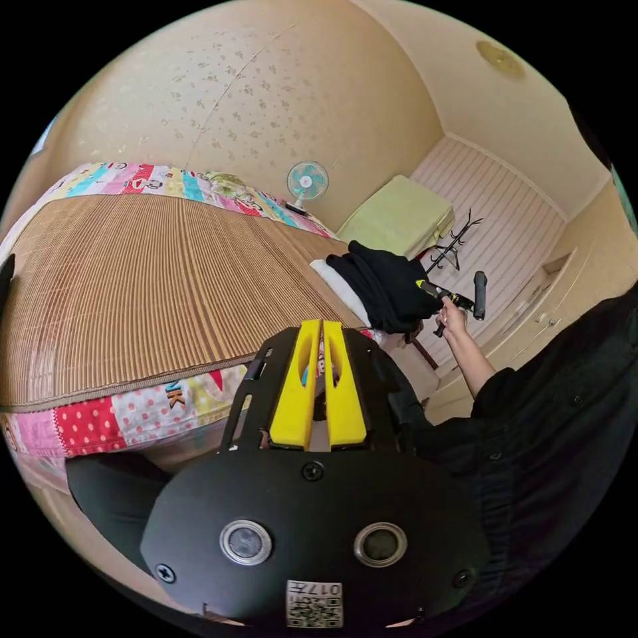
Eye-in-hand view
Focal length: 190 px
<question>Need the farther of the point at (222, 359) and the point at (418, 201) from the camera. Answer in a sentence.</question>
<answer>Comparing the point at (222, 359) with the point at (418, 201), the object at greater depth is the point at (418, 201).</answer>
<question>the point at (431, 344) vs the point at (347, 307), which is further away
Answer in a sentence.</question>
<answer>From the camera's viewpoint, the farther of the point at (431, 344) and the point at (347, 307) is the point at (431, 344).</answer>
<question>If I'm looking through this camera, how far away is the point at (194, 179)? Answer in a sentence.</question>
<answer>From the lens, the point at (194, 179) is about 823 mm away.</answer>
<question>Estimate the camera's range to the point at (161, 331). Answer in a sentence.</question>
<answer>The point at (161, 331) has a depth from the camera of 235 mm.</answer>
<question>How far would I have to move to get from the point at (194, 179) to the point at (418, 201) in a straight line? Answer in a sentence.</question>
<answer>The segment joining the point at (194, 179) and the point at (418, 201) has a length of 2265 mm.</answer>
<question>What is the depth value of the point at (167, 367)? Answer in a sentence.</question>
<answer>In this image, the depth of the point at (167, 367) is roughly 208 mm.</answer>
